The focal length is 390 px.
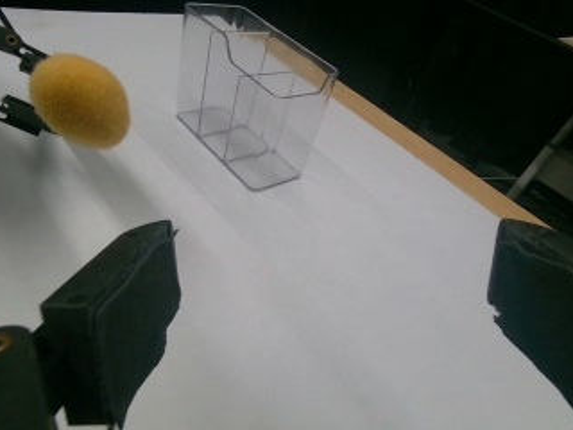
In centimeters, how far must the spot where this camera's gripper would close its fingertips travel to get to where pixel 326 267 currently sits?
17.5

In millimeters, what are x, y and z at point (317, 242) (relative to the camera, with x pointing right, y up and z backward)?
(24, -21, -300)

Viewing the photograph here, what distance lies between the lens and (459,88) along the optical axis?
1633 mm

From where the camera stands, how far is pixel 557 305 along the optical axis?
0.230 ft

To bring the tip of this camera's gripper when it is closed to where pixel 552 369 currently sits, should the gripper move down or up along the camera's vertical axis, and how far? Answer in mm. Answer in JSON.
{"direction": "down", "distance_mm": 23}

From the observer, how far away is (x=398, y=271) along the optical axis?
0.30 metres

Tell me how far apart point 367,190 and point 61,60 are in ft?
0.87

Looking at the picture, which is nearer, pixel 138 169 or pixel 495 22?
pixel 138 169

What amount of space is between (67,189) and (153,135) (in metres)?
0.10

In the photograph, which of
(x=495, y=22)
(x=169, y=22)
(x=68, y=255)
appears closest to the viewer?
(x=68, y=255)

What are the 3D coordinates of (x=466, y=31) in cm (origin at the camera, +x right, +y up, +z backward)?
(64.3, 65.5, -136.2)

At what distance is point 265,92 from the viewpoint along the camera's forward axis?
0.892 feet

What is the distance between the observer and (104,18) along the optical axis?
488 mm

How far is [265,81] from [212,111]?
0.05 metres

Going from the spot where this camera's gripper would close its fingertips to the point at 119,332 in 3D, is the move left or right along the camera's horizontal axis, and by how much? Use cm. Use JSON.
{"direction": "left", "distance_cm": 4.0}

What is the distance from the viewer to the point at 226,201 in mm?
306

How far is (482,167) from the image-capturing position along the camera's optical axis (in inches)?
71.22

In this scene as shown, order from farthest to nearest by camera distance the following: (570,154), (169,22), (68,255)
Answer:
(570,154), (169,22), (68,255)

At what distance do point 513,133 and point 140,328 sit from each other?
1.89 m

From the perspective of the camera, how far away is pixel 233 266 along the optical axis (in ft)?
0.86

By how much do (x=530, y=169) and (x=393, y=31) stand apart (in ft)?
2.47

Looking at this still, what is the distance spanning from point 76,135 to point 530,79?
1728mm

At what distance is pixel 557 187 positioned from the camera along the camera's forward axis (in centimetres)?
149.3

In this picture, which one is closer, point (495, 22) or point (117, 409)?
point (117, 409)

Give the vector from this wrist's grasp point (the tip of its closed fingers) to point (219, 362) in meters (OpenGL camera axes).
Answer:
(-0.048, -0.073, -0.099)

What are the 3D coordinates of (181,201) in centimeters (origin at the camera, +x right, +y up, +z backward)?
(-7.8, 1.0, -29.3)

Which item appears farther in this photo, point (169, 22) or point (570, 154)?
point (570, 154)
